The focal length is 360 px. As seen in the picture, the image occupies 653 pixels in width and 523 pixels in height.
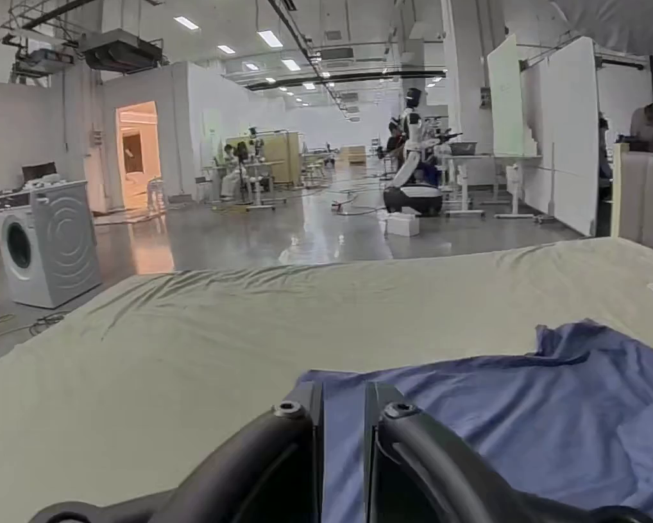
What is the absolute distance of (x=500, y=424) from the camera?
1.497 ft

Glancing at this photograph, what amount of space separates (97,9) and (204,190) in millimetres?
4599

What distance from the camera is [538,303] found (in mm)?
795

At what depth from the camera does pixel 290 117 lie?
704.5cm

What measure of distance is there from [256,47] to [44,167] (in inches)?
200.35

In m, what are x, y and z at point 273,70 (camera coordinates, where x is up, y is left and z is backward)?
(4.050, 1.169, -7.030)

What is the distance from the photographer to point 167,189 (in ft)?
22.44

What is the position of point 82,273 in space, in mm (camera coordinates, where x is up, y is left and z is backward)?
(-125, 1844, -2385)

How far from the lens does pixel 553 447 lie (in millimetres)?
389

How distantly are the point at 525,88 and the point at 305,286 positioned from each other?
13.699 ft

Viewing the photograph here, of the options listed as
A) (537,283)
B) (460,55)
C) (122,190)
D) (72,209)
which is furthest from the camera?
(122,190)

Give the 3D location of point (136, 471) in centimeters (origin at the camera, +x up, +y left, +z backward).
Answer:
(-29.6, 26.3, -41.4)

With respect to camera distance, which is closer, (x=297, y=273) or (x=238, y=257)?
(x=297, y=273)

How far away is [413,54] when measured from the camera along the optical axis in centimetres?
658.4

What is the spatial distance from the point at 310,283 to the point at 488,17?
251.05 inches

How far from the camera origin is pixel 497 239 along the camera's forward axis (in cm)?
303.8

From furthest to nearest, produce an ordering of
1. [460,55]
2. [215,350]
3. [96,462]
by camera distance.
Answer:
[460,55]
[215,350]
[96,462]

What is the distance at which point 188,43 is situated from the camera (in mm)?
6617

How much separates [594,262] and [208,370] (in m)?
1.15

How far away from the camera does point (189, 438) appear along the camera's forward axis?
1.600 ft

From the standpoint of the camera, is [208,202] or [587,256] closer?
[587,256]

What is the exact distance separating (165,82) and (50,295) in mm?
5912

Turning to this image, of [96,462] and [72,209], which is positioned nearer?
[96,462]
